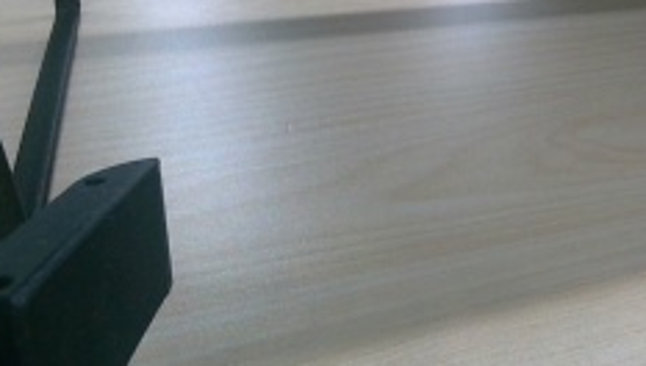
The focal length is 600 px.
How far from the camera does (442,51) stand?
282mm

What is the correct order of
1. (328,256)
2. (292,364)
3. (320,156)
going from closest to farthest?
(292,364)
(328,256)
(320,156)

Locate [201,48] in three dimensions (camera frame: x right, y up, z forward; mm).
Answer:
(-56, 63, 281)

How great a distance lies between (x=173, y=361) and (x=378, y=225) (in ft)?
0.228

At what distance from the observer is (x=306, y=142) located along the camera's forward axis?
0.714ft

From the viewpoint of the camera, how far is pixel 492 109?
0.239 metres

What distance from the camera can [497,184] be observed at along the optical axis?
0.200 m

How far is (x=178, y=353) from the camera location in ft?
0.481

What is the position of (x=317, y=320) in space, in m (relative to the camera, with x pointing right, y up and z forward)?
(-0.001, -0.034, 0.154)

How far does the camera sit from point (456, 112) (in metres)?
0.237

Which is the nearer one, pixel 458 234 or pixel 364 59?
pixel 458 234

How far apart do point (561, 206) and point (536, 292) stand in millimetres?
41

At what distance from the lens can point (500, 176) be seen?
0.669ft

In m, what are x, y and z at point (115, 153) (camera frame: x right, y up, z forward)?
(-0.071, 0.010, 0.212)

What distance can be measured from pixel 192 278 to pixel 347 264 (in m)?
0.042

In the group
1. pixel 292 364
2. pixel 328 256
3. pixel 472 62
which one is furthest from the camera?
pixel 472 62

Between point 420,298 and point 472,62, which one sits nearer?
point 420,298

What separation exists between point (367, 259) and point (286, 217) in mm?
30

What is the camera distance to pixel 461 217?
186 millimetres

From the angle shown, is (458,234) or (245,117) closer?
(458,234)

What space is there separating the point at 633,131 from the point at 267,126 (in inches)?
5.62

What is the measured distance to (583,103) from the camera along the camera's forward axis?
24.4 cm
